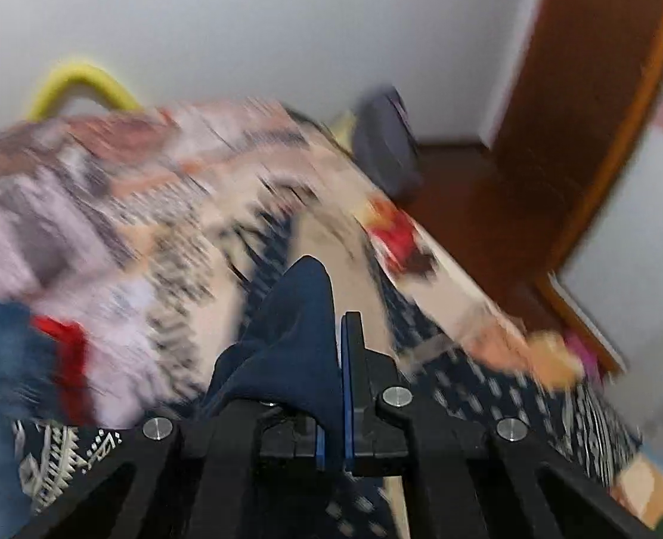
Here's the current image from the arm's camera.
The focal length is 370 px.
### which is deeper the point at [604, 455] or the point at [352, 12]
point at [352, 12]

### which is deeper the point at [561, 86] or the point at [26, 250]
point at [561, 86]

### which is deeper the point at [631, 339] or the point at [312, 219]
point at [631, 339]

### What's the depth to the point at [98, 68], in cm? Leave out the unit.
89.4

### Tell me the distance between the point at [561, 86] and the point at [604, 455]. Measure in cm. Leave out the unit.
178.3

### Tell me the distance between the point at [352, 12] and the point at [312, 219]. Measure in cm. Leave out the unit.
113.2

